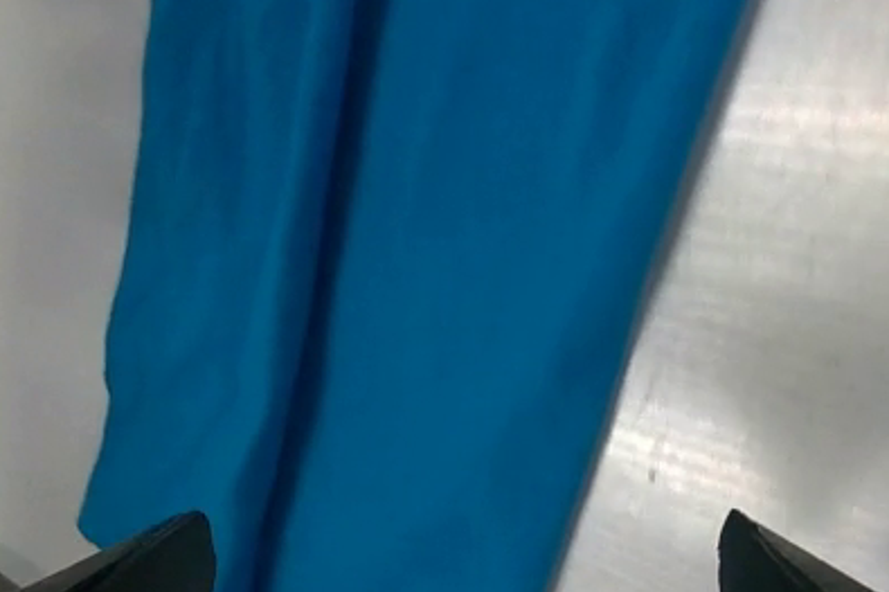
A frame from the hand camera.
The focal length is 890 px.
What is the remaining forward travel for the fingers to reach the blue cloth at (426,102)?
About 142 mm
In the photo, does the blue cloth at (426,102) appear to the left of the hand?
Yes
